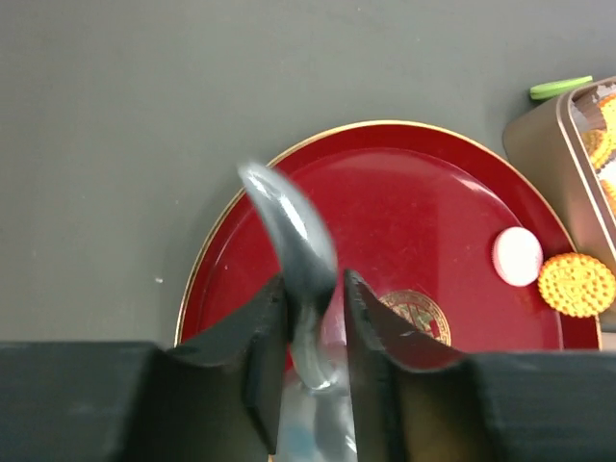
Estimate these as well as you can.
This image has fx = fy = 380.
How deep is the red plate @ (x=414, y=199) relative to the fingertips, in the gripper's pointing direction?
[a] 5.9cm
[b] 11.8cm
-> [b] 11.8cm
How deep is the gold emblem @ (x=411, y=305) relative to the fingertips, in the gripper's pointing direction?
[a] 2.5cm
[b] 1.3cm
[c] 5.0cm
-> [c] 5.0cm
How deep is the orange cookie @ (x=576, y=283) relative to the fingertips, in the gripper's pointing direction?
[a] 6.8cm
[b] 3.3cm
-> [a] 6.8cm
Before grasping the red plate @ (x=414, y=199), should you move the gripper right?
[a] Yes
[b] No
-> [a] Yes
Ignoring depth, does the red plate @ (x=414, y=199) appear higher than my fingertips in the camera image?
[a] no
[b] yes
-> [b] yes
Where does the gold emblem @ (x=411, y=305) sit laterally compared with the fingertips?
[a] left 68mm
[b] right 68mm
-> [b] right 68mm
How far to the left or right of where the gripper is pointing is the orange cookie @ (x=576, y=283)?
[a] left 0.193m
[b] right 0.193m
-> [b] right 0.193m
